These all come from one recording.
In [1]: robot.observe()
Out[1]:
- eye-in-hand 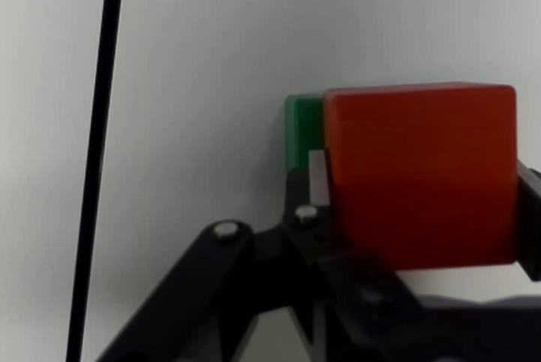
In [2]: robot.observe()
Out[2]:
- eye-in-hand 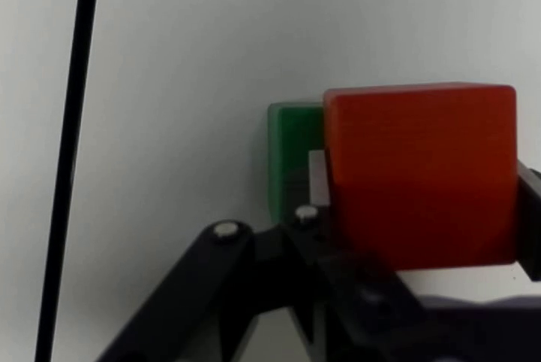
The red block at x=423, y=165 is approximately 53 millimeters in width.
